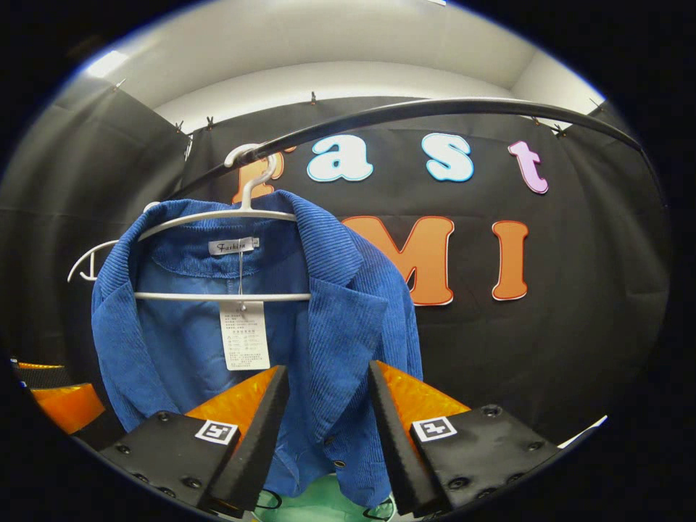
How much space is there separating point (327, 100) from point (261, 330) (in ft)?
3.76

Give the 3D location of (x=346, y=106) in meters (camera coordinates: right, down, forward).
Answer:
(0.017, -0.806, 0.853)

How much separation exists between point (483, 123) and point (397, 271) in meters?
1.06

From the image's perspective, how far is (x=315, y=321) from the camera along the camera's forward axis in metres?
0.24

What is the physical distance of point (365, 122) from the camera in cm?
17.6

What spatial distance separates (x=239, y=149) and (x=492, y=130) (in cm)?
111.3

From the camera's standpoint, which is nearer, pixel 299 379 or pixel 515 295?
pixel 299 379

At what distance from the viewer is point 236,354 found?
22.9 cm

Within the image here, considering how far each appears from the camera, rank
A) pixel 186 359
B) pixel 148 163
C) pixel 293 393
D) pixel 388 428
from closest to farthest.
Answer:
pixel 388 428
pixel 186 359
pixel 293 393
pixel 148 163

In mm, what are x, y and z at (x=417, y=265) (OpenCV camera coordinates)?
(236, 17, 764)

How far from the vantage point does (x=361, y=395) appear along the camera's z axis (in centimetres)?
26.0

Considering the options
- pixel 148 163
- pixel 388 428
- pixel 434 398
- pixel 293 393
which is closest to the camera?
pixel 388 428

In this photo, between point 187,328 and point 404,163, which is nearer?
point 187,328

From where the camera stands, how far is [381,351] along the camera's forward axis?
0.26 metres

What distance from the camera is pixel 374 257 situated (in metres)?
0.28

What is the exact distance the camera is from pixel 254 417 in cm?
7.2

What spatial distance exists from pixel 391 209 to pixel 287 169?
0.43 metres

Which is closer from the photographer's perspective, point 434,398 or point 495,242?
point 434,398

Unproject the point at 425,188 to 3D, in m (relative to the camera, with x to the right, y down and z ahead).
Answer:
(0.286, -0.297, 0.782)

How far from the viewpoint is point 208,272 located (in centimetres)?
22.8

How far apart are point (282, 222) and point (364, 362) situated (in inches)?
8.02

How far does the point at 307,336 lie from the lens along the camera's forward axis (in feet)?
0.84

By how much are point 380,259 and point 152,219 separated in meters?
0.28
